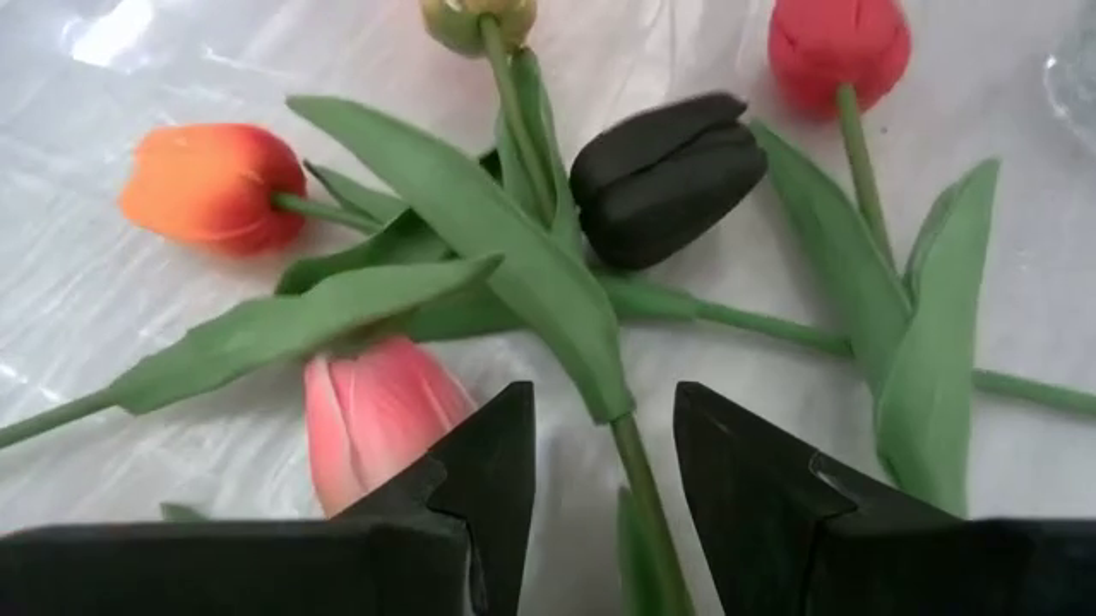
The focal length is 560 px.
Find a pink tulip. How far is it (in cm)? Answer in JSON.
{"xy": [386, 399], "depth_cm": 10.3}
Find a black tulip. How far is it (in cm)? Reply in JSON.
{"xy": [668, 170], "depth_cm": 12.1}
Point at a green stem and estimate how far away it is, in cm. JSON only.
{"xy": [869, 204], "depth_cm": 13.4}
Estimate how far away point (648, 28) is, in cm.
18.2
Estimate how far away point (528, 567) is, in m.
0.11
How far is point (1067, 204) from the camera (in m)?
0.14
